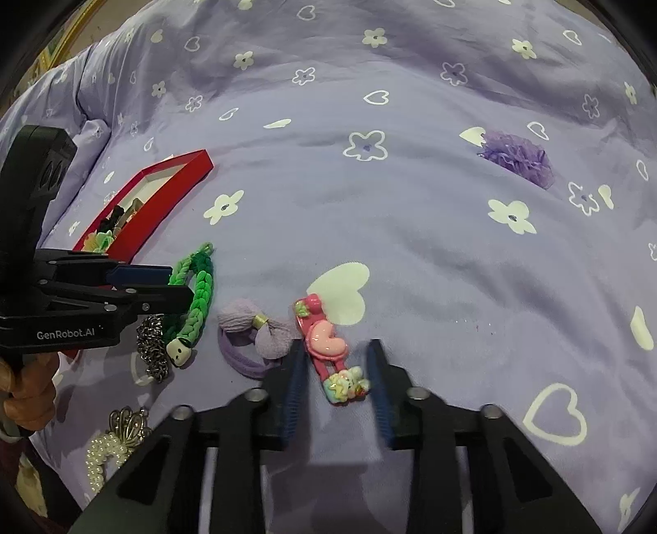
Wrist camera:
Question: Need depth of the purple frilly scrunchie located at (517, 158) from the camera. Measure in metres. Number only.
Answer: 0.159

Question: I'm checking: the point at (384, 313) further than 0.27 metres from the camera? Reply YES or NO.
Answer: NO

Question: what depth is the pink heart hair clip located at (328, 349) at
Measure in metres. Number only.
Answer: 0.117

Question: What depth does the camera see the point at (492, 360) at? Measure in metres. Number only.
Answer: 0.105

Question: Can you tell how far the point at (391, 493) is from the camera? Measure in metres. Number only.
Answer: 0.077

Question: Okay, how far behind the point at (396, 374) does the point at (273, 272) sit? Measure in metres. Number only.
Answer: 0.066

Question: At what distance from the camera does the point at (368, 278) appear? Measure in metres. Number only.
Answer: 0.144

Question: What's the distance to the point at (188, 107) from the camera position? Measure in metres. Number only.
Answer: 0.368

